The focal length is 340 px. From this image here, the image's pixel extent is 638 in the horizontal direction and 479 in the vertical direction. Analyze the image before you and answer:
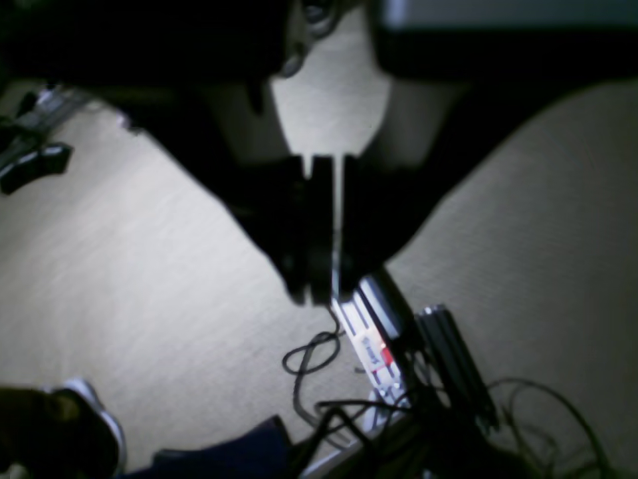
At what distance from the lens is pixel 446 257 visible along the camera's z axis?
0.742 metres

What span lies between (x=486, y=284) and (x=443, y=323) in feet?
0.413

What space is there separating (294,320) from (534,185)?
1.966 ft

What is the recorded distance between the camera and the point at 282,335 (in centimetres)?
80.2

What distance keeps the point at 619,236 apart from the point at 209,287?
0.901 metres

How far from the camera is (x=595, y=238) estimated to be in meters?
0.652

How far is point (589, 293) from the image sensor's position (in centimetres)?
63.2

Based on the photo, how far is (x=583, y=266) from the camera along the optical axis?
647 millimetres

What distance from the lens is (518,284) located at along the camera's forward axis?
67.7 cm

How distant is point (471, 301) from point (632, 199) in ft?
1.123

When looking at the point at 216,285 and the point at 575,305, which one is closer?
the point at 575,305

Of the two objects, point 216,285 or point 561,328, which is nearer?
point 561,328

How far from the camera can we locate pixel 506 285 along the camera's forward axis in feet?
2.247

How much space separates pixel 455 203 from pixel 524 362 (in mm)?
338

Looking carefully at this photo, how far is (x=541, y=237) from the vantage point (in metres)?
0.686

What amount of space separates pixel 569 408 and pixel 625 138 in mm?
521

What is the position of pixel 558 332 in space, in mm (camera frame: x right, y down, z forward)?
(434, 169, 632)

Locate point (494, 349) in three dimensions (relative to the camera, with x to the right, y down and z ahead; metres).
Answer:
(0.336, 0.211, 0.661)

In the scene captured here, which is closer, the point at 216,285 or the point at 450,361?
the point at 450,361

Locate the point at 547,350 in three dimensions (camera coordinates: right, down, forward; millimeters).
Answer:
(413, 201, 631)

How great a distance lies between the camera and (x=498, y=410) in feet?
2.078
